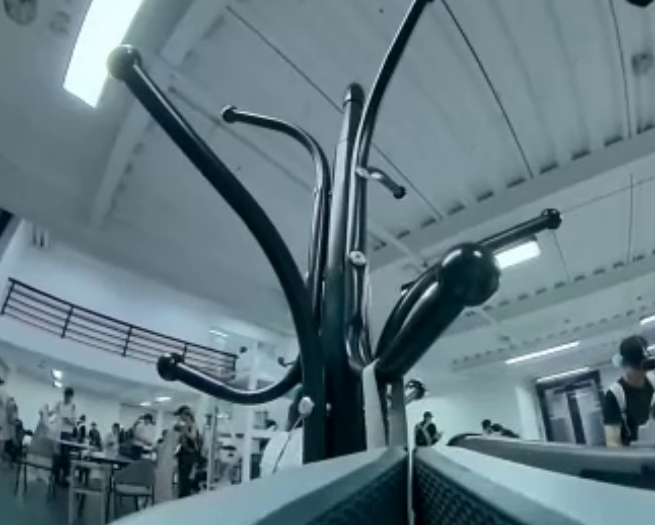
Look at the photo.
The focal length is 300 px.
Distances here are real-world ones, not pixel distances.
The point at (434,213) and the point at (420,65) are 3.6 ft apart.
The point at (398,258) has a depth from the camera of 7.9 ft.
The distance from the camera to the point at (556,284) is 9.2 ft.
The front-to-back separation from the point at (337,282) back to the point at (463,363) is 12.1 ft.
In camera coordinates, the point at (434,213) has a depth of 7.2 ft.
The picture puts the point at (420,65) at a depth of 4.4 ft.
